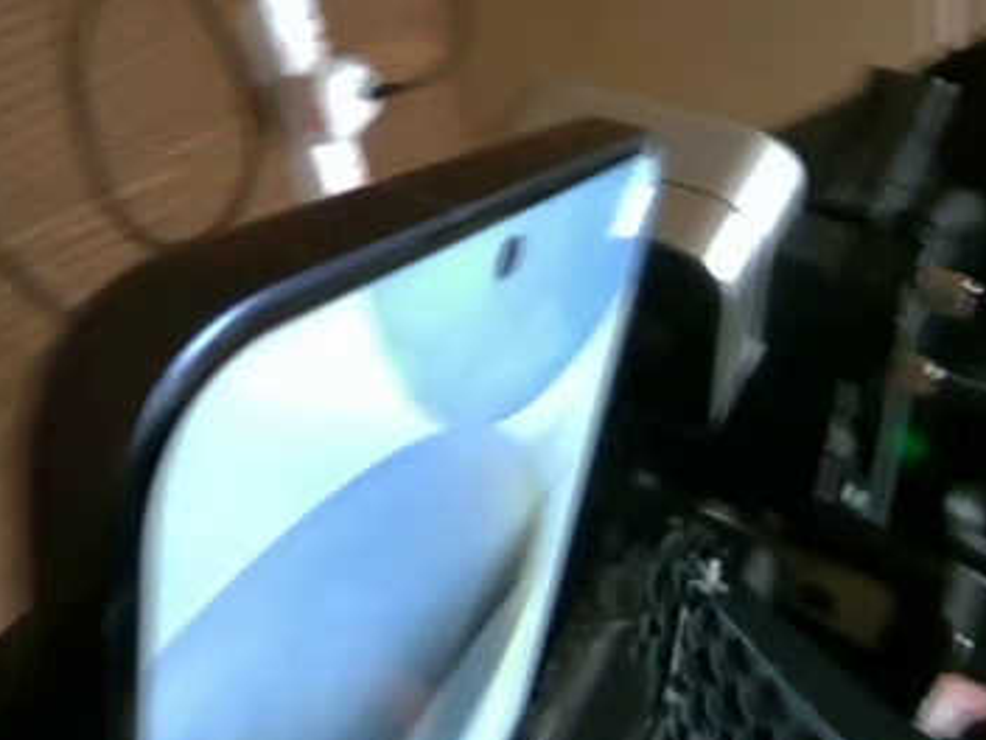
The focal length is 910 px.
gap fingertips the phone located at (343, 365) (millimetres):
50
